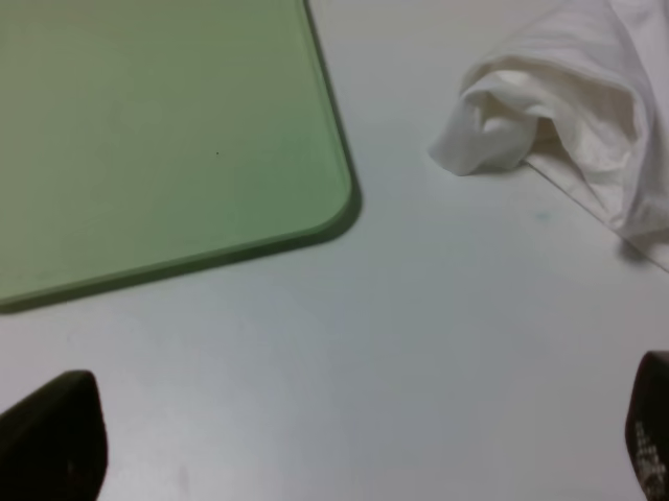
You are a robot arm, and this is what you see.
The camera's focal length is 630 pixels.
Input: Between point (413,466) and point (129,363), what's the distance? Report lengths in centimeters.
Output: approx. 14.9 centimeters
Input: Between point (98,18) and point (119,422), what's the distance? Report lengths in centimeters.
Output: approx. 27.6 centimeters
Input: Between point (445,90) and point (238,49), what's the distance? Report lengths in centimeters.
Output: approx. 13.5 centimeters
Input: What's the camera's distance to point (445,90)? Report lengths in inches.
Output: approx. 15.5 inches
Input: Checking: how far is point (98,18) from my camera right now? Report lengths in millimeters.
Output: approx. 434 millimeters
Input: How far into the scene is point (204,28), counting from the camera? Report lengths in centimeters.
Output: approx. 42.4 centimeters
